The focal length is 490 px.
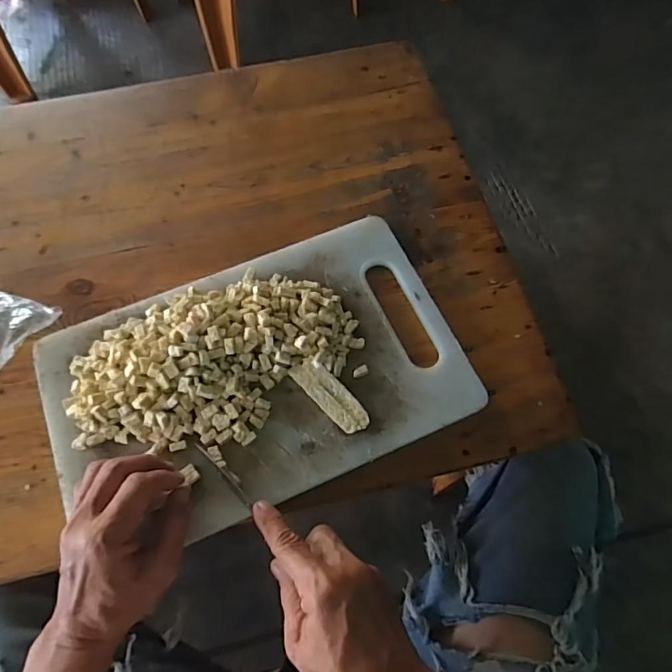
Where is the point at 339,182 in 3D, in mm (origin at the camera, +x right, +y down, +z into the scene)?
(5, -190, 602)

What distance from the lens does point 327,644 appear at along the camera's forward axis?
0.321 m

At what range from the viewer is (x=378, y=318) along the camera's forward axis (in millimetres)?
509

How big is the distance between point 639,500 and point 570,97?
115.3cm

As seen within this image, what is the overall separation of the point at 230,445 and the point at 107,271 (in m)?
0.253

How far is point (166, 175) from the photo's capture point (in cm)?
60.5

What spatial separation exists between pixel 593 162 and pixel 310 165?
3.799ft

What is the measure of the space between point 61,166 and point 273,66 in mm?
316

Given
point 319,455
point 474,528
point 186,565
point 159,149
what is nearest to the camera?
point 319,455

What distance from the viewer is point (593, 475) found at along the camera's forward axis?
1.818ft

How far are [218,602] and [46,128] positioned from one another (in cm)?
87.3

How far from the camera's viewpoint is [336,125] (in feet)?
2.089

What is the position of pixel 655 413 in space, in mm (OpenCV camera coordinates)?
(718, 174, 1093)

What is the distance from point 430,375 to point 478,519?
0.182 meters

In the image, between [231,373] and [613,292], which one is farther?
[613,292]

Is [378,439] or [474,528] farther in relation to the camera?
[474,528]

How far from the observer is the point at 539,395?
48.6 centimetres

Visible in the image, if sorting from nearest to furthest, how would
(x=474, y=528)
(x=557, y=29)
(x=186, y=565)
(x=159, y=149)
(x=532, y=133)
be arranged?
(x=474, y=528)
(x=159, y=149)
(x=186, y=565)
(x=532, y=133)
(x=557, y=29)

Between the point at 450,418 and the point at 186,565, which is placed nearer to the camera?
the point at 450,418

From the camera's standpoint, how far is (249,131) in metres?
0.634

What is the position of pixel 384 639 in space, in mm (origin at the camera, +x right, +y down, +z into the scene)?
(33, 205, 328)

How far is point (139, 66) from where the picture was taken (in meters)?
1.614

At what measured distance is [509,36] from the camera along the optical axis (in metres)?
1.606
